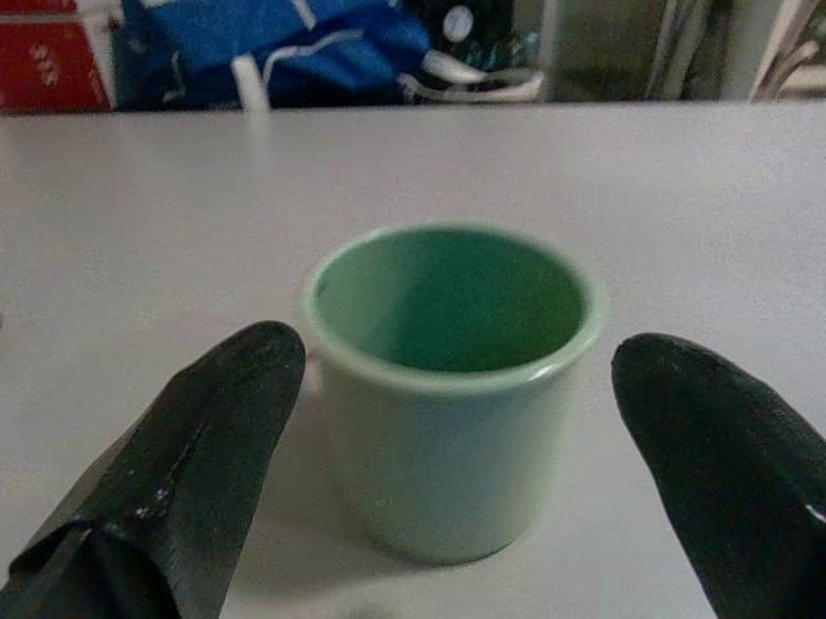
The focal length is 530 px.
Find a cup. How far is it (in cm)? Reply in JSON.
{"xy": [444, 388], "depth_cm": 12.0}
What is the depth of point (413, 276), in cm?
19.5
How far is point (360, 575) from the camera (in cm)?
16.6
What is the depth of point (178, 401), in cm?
7.1
